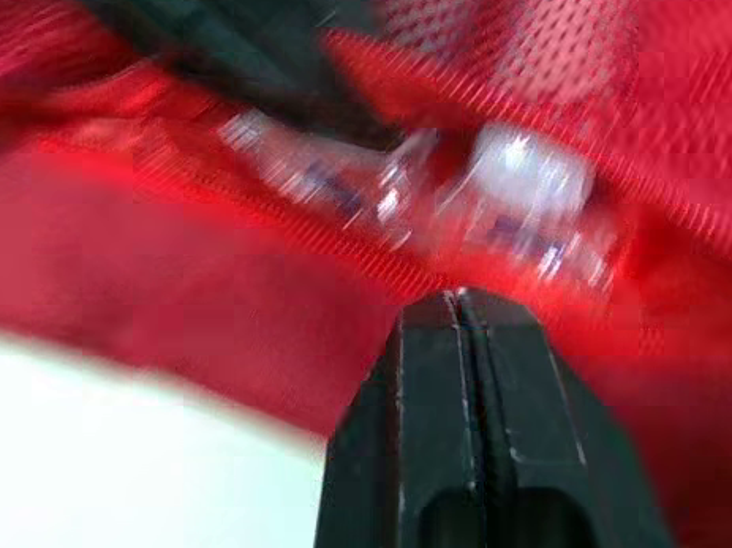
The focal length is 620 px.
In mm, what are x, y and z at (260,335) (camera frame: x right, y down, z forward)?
(-20, 12, 120)

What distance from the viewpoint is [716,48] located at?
111mm

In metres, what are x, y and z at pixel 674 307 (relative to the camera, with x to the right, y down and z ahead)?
(0.053, 0.006, 0.105)

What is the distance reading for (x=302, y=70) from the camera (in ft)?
0.345

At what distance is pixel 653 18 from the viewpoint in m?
0.116

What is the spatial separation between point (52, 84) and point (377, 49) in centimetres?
7.2

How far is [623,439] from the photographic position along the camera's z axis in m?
0.063

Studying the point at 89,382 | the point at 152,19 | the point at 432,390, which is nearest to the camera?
the point at 432,390

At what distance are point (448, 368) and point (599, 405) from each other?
17 millimetres

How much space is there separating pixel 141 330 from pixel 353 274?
0.043 meters

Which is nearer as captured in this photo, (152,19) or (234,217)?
(152,19)

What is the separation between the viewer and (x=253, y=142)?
128mm

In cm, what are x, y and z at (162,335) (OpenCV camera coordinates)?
(-3.9, 1.2, 12.2)

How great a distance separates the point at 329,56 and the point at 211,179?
0.039 meters

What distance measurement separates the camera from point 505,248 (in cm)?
11.7

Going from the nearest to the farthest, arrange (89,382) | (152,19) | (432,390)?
(432,390) < (152,19) < (89,382)

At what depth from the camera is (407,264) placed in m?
0.122

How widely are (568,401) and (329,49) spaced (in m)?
0.071

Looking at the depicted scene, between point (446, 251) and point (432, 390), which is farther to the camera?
point (446, 251)

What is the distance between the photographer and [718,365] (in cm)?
9.8

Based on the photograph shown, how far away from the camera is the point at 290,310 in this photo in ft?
0.397

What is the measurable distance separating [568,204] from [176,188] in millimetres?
78
